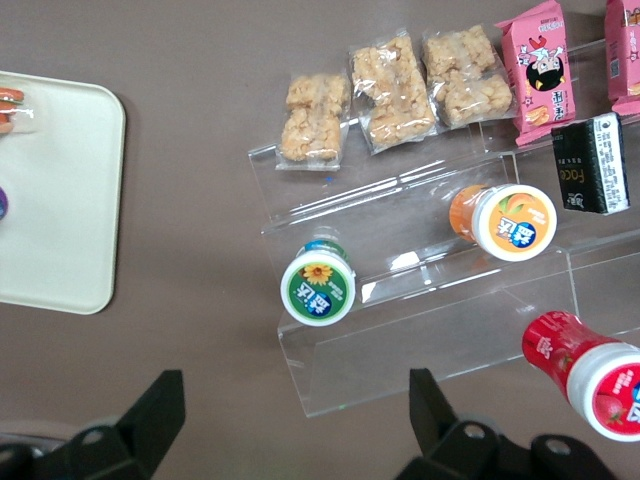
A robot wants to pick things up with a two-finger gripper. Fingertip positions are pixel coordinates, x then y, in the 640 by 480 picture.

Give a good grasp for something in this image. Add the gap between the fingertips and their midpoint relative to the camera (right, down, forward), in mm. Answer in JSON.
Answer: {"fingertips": [[273, 270], [365, 289]], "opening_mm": 76, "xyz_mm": [-4, 32, 312]}

